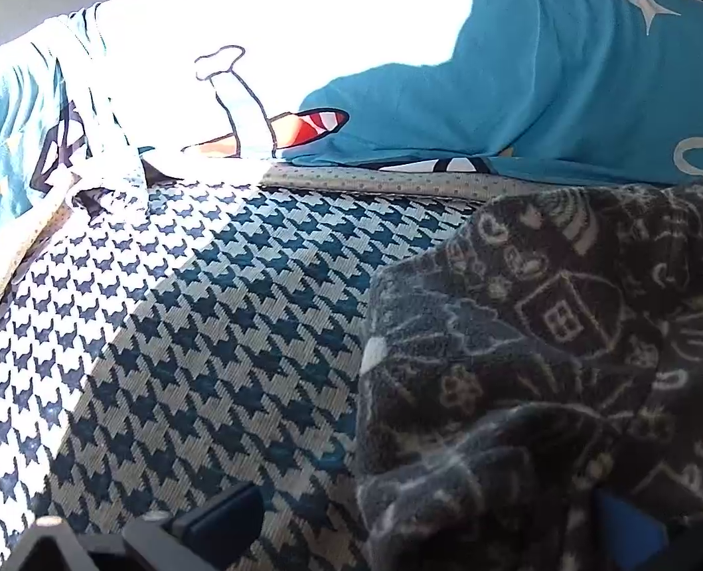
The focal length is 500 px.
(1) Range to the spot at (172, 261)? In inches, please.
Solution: approximately 11.7 in
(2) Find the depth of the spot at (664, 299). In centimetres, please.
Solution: approximately 17.4 cm
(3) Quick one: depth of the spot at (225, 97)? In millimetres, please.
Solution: approximately 393 mm
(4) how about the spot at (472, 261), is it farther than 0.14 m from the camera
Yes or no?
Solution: yes
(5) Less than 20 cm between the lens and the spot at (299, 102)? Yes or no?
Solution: no
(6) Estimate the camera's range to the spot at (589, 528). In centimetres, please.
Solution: approximately 11.0 cm
